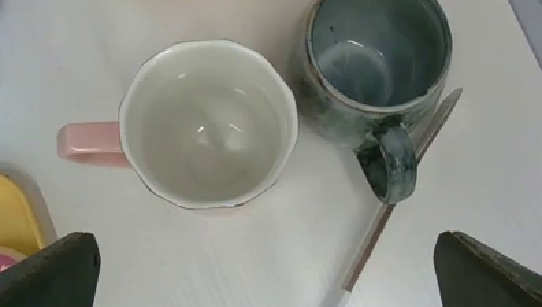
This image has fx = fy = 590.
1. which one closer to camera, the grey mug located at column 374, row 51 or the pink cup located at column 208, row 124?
pink cup
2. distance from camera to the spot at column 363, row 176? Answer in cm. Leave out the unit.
39.2
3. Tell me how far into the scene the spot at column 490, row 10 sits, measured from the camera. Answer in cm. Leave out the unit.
41.6
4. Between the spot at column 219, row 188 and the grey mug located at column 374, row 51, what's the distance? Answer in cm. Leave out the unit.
16.7
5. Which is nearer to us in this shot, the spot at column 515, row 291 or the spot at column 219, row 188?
spot at column 515, row 291
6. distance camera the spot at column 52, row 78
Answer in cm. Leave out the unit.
39.3
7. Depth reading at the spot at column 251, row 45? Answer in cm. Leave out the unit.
40.3
